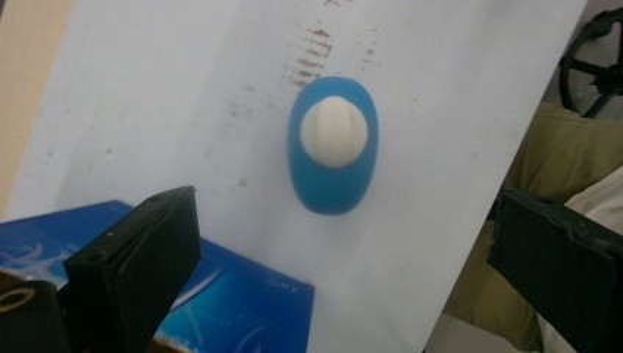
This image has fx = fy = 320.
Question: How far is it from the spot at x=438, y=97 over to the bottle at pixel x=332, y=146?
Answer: 23.0 cm

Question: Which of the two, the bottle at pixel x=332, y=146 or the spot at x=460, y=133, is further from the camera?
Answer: the spot at x=460, y=133

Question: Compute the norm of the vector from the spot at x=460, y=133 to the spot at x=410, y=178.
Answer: 7.0 cm

